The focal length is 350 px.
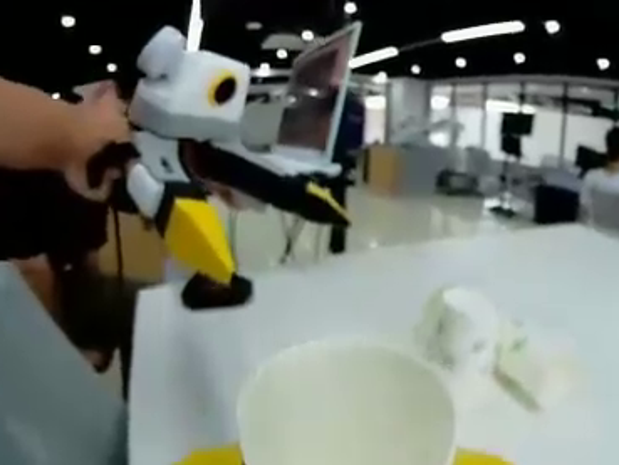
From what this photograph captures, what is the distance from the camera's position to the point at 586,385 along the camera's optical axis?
10.77 inches

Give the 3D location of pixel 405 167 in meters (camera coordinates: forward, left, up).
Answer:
(5.112, -1.399, 1.004)

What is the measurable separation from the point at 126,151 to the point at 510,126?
5381mm

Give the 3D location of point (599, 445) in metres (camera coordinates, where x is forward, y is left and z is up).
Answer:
(0.195, -0.263, -0.181)

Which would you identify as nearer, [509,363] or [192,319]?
[509,363]

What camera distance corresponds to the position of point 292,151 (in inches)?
26.80

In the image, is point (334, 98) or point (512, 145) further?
point (512, 145)

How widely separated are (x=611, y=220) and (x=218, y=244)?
268.1 centimetres

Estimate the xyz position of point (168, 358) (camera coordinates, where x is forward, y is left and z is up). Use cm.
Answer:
(34.6, 15.6, -13.1)

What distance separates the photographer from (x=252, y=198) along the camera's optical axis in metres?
0.293

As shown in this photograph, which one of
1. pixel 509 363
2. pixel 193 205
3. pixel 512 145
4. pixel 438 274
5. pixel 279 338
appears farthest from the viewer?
pixel 512 145

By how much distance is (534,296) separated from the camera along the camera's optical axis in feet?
1.621

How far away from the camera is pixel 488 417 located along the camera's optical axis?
257mm

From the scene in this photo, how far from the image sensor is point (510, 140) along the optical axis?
14.669 feet

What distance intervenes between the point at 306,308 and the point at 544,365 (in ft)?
1.015

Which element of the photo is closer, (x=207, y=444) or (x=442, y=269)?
(x=207, y=444)

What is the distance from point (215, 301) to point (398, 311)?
0.245 m

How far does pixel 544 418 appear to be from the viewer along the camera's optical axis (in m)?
0.242

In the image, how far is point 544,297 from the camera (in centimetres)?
48.8

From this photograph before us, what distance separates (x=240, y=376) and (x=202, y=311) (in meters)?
0.153

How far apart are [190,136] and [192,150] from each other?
18mm

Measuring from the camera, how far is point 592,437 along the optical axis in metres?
0.206

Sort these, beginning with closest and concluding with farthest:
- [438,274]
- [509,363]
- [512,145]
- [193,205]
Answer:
[193,205]
[509,363]
[438,274]
[512,145]
